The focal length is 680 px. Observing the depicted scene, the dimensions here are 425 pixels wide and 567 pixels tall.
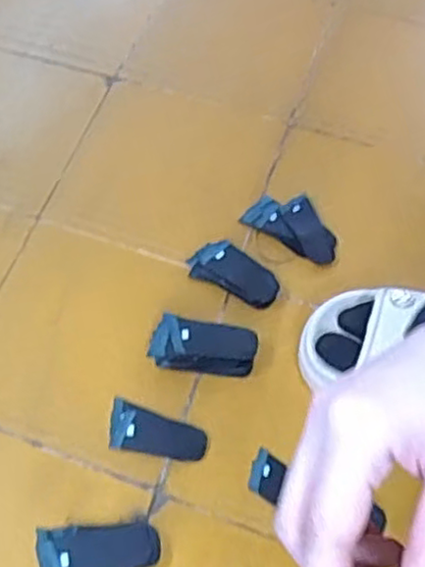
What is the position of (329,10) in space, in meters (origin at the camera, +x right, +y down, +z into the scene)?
(0.138, -0.325, 0.814)

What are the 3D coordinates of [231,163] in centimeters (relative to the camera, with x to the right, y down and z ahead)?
(1.9, -12.3, 69.8)

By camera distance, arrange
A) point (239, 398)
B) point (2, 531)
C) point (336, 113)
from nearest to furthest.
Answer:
point (2, 531), point (239, 398), point (336, 113)

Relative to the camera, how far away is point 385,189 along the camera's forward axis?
2.265ft

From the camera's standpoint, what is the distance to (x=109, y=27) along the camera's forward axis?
0.76 metres

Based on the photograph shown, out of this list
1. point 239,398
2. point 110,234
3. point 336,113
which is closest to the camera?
point 239,398

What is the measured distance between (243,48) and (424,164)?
0.24 meters

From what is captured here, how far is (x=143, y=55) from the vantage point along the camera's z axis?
756 mm

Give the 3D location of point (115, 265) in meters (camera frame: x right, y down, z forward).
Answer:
(-0.091, -0.017, 0.635)

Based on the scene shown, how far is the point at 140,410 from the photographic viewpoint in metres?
0.57

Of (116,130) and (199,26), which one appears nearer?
(116,130)

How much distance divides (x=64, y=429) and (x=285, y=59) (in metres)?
0.47

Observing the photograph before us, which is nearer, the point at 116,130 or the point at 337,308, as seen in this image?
the point at 337,308

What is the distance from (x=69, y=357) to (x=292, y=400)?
192 mm

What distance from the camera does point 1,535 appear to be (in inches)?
20.40

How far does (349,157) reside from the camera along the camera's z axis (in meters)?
0.70

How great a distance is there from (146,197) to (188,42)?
220mm

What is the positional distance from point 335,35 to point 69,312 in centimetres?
43.3

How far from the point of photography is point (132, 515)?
0.53 meters

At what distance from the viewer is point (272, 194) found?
26.48 inches

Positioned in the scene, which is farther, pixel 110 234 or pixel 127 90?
pixel 127 90

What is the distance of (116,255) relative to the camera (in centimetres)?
63.9

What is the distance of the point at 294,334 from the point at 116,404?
16.7 cm
